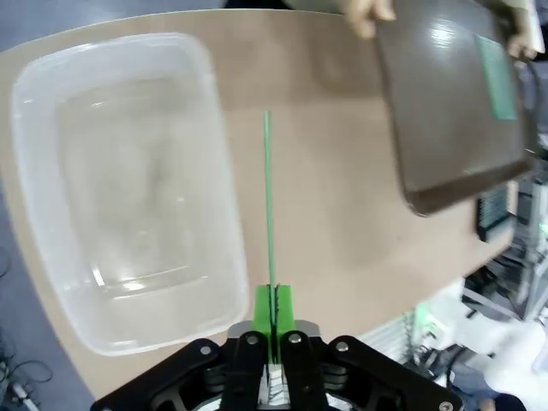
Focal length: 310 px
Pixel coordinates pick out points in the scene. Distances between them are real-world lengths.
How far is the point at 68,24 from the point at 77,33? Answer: about 95.1 centimeters
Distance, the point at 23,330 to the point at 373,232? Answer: about 158.3 centimeters
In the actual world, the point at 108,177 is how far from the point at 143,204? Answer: about 5.7 centimeters
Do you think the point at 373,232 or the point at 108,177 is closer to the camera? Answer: the point at 108,177
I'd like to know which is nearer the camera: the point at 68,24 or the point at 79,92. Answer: the point at 79,92
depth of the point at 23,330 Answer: about 104.8 centimeters
